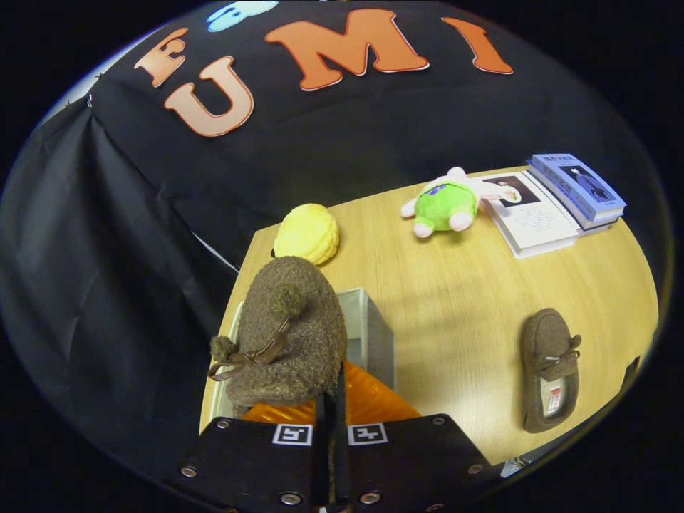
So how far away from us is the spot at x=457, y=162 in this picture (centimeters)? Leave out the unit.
61.2

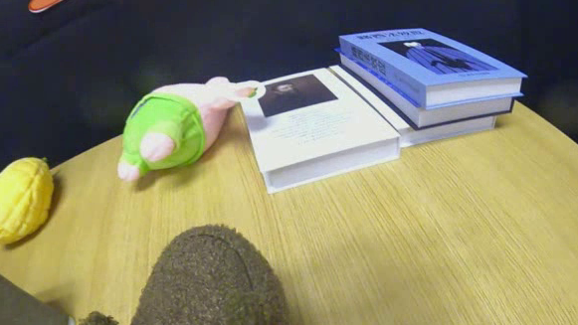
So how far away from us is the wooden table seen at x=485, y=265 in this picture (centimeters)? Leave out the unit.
23.5

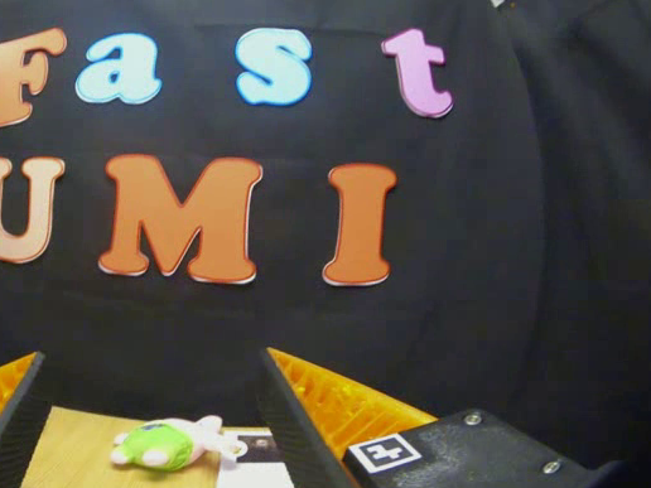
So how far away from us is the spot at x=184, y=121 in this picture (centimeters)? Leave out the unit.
93.2

